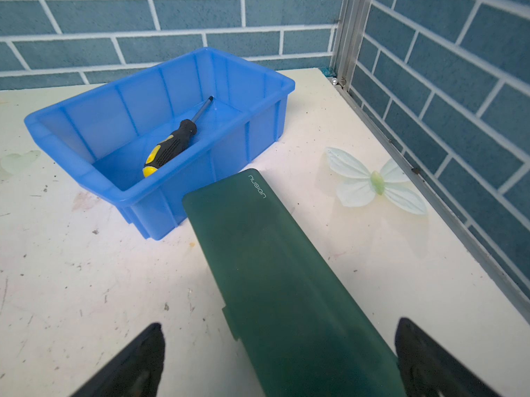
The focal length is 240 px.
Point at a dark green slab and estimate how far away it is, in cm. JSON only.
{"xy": [317, 349], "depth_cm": 13.7}
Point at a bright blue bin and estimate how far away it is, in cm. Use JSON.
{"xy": [99, 133], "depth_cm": 23.6}
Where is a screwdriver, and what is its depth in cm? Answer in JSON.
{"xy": [178, 140], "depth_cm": 24.2}
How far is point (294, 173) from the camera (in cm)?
25.6
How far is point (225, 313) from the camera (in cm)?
14.5
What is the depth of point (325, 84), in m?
0.387
